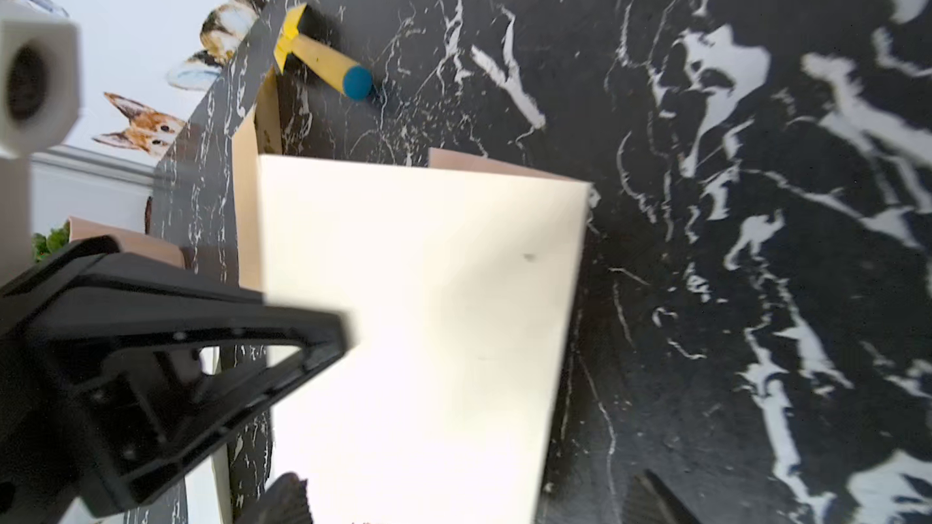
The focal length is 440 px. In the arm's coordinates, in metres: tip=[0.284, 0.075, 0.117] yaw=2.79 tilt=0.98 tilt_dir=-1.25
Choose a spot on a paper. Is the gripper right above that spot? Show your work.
Paper: at (444, 255)
Spot straight below the gripper: (653, 435)
Gap right in the picture ≈ -0.032 m
Gap up in the picture ≈ 0.058 m
Picture right, in the arm's axes = (cos(yaw), sin(yaw)) = (cos(2.79), sin(2.79)) = (-0.939, 0.344)
Picture up, in the arm's axes = (-sin(yaw), cos(yaw)) = (-0.344, -0.939)
Move = gap right * picture right + gap up * picture up = -0.032 * (-0.939, 0.344) + 0.058 * (-0.344, -0.939) = (0.010, -0.065) m
Goal = tip + move = (0.284, 0.075) + (0.010, -0.065) = (0.294, 0.010) m
Length of the move = sqrt(0.010^2 + (-0.065)^2) = 0.066 m
Lined up (within 0.02 m)? 0.066 >= 0.02, so no
